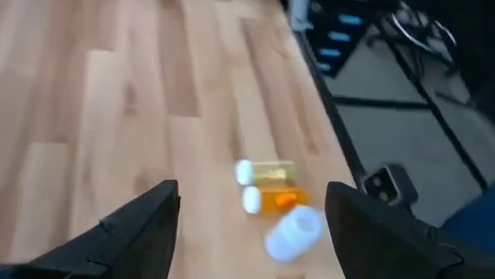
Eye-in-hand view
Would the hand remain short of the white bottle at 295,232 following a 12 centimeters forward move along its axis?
yes
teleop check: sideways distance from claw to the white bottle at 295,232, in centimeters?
4.8 centimeters to the right
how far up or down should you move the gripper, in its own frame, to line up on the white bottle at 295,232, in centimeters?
12.4 centimeters down
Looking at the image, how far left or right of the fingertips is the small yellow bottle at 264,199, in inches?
1.1 inches to the right
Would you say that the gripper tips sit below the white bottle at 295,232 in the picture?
no
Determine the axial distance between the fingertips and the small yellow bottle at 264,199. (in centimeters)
22.8 centimeters
